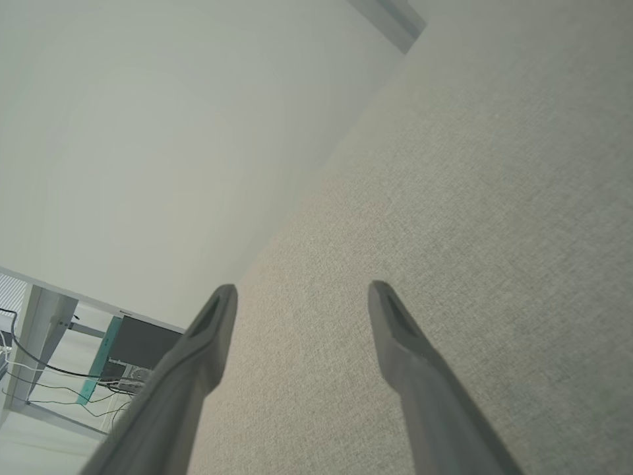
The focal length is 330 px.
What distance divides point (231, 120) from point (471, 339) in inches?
25.56

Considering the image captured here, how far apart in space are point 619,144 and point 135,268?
929 mm

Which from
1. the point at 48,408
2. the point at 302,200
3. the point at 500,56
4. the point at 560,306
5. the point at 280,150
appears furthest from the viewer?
the point at 48,408

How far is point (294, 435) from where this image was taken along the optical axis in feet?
0.777

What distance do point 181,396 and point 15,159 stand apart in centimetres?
86.7

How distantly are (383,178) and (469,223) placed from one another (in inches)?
4.39

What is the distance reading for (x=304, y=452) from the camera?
0.729ft

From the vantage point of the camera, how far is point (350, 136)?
0.421 m

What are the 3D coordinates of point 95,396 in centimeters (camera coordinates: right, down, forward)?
(-86.4, 61.8, 116.1)

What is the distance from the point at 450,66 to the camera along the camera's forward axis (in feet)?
0.968

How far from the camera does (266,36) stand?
62.1 cm

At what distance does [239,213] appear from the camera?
2.603 ft

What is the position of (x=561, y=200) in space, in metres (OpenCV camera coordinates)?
(0.123, -0.018, 0.168)

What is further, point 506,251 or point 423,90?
point 423,90

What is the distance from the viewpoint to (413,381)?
0.074 m

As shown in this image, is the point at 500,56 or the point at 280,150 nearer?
the point at 500,56

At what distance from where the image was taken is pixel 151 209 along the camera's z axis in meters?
0.755

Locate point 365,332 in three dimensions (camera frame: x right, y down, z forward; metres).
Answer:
(0.035, 0.067, 0.227)

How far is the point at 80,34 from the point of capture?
572mm

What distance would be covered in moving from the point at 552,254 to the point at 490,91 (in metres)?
0.137

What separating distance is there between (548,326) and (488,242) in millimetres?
56

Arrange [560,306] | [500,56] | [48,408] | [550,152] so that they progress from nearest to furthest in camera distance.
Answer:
[560,306] < [550,152] < [500,56] < [48,408]

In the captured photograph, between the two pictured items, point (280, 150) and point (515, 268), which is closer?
point (515, 268)
